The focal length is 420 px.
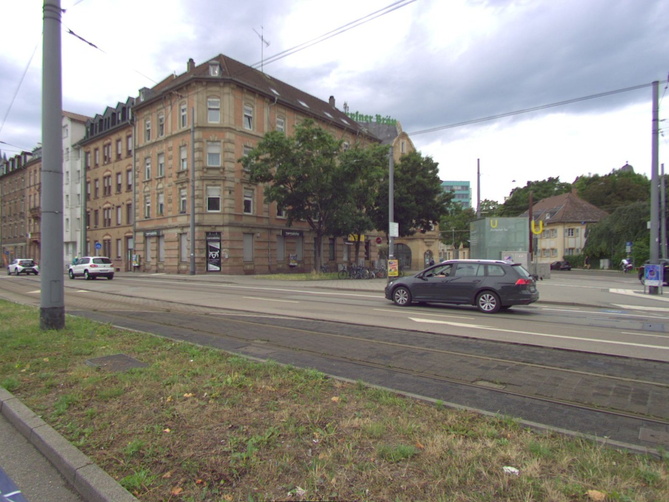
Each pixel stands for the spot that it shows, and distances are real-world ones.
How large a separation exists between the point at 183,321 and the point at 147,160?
33065 mm

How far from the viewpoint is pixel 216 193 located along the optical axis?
33.1 metres

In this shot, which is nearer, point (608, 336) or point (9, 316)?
point (608, 336)

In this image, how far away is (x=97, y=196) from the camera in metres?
45.0

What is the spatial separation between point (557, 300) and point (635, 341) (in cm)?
330

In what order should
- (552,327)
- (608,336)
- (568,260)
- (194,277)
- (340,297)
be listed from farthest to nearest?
(568,260) > (194,277) > (340,297) > (552,327) > (608,336)

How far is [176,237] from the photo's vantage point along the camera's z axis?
1354 inches

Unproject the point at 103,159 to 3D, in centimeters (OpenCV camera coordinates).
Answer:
(-2489, -961, 4350)

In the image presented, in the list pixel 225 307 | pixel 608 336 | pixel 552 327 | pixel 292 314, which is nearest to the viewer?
pixel 608 336

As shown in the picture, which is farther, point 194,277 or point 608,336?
point 194,277

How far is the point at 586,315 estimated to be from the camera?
11729 millimetres

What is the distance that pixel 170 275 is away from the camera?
3448cm

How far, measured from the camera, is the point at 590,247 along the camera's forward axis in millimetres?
61402

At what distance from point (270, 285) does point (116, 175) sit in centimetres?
2722

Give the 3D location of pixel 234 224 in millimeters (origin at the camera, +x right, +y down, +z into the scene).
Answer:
(-8151, -2066, 33544)

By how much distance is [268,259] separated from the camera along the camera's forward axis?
120 feet

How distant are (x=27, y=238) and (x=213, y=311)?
205 ft

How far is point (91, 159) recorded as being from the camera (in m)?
44.9

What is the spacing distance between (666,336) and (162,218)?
3512 cm

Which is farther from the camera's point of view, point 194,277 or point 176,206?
point 176,206

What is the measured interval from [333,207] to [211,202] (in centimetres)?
1203

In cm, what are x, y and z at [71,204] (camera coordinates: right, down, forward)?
(-3096, -532, 4725)

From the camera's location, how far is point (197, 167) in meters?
32.7
